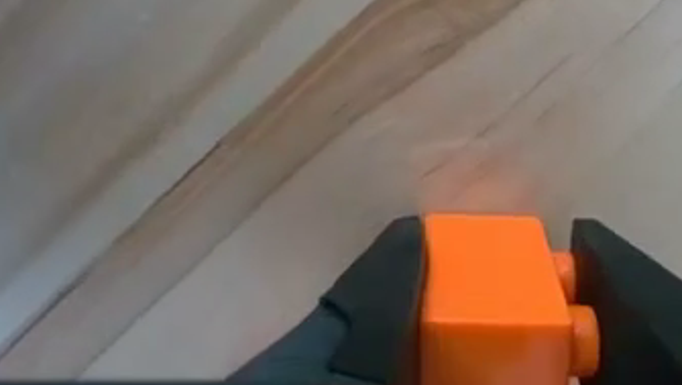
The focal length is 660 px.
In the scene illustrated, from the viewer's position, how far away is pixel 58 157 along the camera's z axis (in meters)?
0.107

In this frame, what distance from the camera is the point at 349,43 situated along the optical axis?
0.100 m

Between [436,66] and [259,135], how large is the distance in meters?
0.030

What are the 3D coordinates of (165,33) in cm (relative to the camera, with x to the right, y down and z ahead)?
(-2.5, -2.3, 10.0)

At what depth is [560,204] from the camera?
0.361 feet

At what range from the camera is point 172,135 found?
0.346 ft

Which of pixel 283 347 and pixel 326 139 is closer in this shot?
pixel 283 347

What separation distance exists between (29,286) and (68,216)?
1.4 cm

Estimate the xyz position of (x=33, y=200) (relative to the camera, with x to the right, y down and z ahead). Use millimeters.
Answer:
(-46, 1, 109)

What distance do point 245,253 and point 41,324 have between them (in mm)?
35

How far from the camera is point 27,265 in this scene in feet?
0.372

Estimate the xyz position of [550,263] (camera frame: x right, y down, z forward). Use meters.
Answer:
(0.031, 0.011, 0.094)

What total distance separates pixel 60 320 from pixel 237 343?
28 millimetres

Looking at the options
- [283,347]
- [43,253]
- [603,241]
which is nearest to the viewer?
[283,347]

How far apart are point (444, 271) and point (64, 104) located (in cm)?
6.1

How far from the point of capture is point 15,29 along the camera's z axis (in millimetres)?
99

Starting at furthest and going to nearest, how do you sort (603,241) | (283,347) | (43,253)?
(43,253) → (603,241) → (283,347)

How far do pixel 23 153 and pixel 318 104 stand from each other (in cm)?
4.5

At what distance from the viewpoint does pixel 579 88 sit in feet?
0.337

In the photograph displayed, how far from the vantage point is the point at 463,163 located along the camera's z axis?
0.107m

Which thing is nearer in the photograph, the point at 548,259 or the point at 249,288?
the point at 548,259

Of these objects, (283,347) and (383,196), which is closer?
(283,347)

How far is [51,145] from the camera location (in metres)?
0.106
